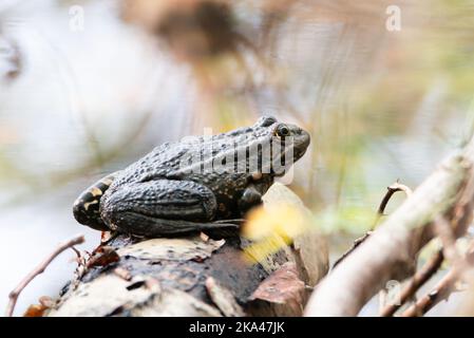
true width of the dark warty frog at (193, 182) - 37 millimetres
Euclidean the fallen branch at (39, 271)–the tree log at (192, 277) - 50 millimetres
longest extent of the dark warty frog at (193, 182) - 93 millimetres
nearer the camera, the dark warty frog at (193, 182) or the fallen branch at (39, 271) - The fallen branch
